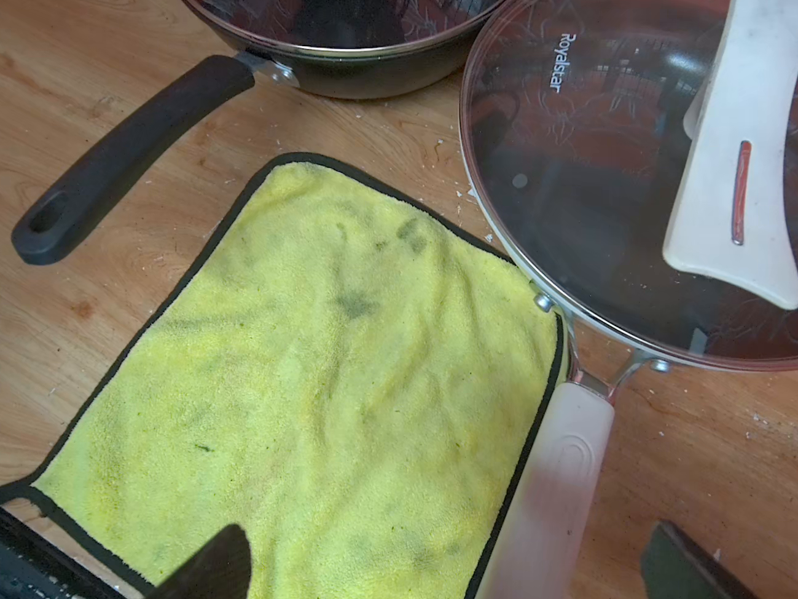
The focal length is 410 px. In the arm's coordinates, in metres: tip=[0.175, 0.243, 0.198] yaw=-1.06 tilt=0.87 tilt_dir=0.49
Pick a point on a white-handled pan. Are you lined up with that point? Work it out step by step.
White-handled pan: at (563, 462)
Spot straight below the gripper: (446, 517)
Offset right in the image ~ 0.051 m
Offset up in the image ~ 0.024 m
Image right, in the arm's axes = (cos(yaw), sin(yaw)) = (cos(-1.06), sin(-1.06)) = (0.489, -0.872)
Image up, in the arm's axes = (-sin(yaw), cos(yaw)) = (0.872, 0.489)
Move = offset right * image right + offset up * image up = 0.051 * (0.489, -0.872) + 0.024 * (0.872, 0.489) = (0.046, -0.033) m
New position = tip + move = (0.175, 0.243) + (0.046, -0.033) = (0.221, 0.210) m
Distance to move = sqrt(0.046**2 + (-0.033)**2) = 0.057 m
Lined up (within 0.02 m)? 0.057 >= 0.02, so no
